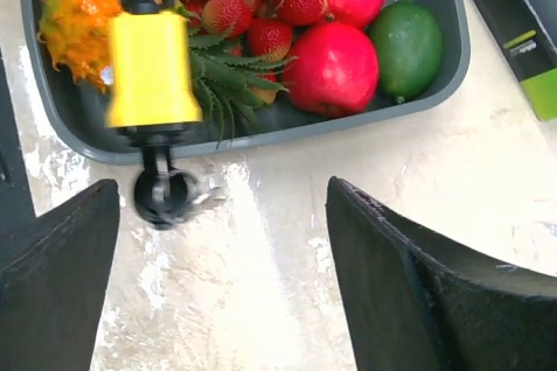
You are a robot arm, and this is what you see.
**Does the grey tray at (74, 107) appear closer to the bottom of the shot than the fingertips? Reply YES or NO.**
NO.

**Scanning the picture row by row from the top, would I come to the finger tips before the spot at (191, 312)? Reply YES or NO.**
YES.

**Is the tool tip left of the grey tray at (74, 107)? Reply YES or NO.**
NO

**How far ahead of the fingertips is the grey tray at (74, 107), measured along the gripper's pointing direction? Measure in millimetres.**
172 millimetres.

